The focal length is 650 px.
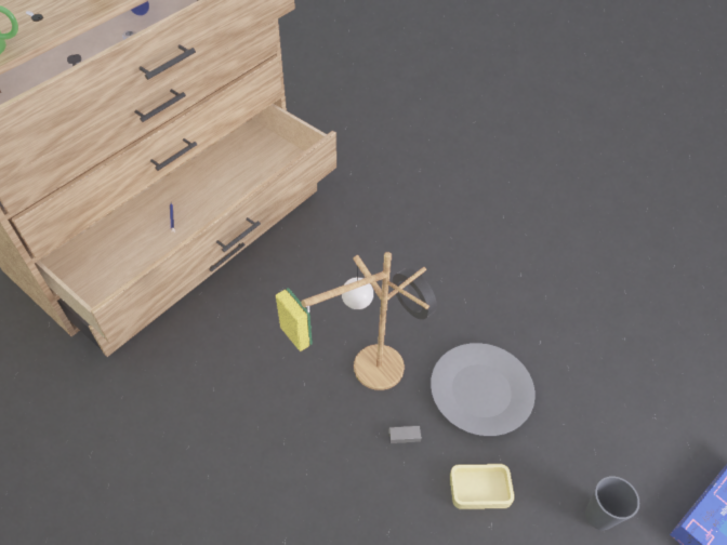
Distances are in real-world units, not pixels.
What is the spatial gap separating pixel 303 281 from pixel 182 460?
52.7cm

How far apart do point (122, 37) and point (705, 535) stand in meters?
1.517

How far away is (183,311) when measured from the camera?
1.588 metres

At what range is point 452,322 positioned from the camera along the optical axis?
1.586 metres

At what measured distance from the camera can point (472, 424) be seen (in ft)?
4.624

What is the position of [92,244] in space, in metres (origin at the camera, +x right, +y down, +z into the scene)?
(-0.640, -0.065, 1.519)

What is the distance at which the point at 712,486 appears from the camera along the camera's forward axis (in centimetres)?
130.4

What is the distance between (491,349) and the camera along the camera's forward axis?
152.2 cm

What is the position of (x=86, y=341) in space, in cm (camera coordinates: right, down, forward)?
(-66.1, 16.4, 153.0)

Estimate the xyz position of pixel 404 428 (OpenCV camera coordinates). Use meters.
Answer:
(0.087, 0.335, 1.393)

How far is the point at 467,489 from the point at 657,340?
2.006 feet

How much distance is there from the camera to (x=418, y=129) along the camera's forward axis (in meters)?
2.028

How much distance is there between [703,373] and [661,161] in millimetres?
724

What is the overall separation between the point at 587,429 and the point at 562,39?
151.4 cm

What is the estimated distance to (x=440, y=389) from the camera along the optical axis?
4.785ft

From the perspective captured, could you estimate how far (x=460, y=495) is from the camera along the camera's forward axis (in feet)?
4.341

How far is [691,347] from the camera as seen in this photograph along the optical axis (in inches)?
61.31

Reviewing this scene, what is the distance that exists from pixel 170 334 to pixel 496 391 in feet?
2.542
